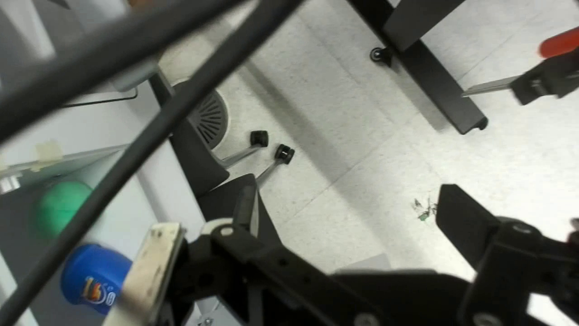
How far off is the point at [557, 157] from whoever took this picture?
Roughly 92.2 cm.
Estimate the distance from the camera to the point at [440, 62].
Around 93.1 cm.
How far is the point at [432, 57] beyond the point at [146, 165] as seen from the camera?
Looks like 35.8 cm.
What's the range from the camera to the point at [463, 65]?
Around 92.5 cm.
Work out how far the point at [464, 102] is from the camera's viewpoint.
It's about 87.3 cm away.
